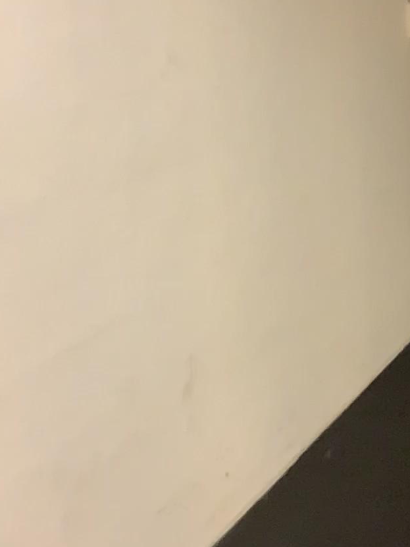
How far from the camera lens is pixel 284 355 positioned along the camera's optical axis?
2.87 metres

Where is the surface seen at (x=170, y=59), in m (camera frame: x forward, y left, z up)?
(2.24, 0.07, 0.46)

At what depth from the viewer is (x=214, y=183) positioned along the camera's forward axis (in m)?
2.46

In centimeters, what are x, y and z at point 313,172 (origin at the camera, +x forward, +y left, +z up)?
(287, -30, 28)

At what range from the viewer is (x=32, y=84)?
1884 millimetres

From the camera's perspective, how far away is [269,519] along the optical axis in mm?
2713

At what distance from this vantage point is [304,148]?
9.21ft

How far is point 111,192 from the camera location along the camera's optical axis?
2.13 m

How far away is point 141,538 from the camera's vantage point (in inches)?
93.8

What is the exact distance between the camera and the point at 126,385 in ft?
7.42

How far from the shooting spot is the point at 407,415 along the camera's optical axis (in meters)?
3.15
